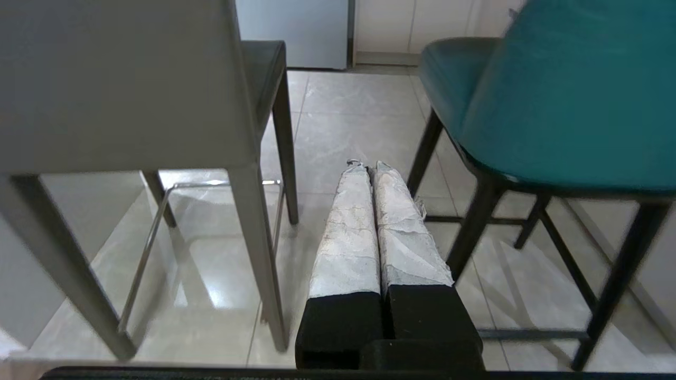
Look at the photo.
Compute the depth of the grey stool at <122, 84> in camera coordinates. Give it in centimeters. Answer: 36.5 centimeters
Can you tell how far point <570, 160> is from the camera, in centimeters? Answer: 39.0 centimeters
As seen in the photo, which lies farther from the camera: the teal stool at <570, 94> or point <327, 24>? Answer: Point <327, 24>
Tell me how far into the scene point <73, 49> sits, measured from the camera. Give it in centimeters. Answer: 33.7 centimeters
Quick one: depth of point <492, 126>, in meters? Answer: 0.409 meters
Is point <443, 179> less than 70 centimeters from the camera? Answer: Nope
